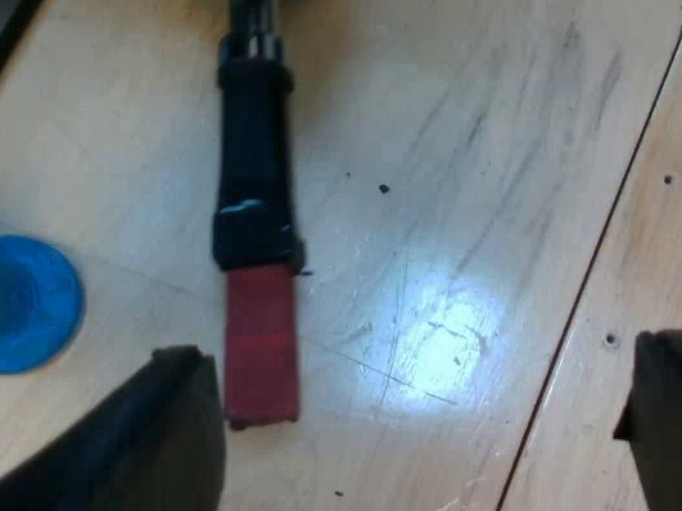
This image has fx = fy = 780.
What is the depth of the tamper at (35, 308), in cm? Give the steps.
Real size ≈ 4.7 cm
Edges: (35, 239), (35, 367)
Size in the image = 367 - 239 = 128 px
Distance = focal length × real size / size in the image = 780 × 4.7 / 128 = 28.6 cm
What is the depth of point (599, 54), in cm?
33.0
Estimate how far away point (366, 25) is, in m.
0.33
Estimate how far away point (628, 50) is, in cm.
33.1
